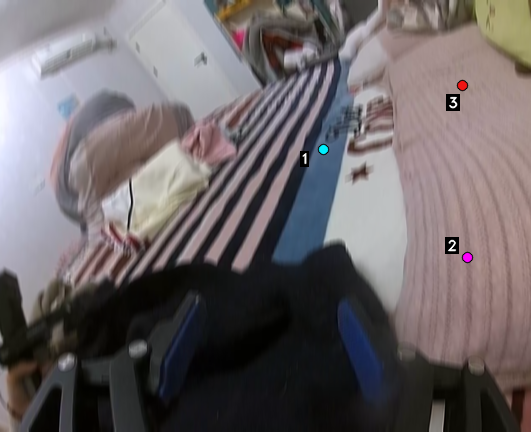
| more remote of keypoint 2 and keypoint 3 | keypoint 3 |
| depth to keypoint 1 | 46.0 centimeters |
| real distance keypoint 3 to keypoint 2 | 28.7 centimeters |
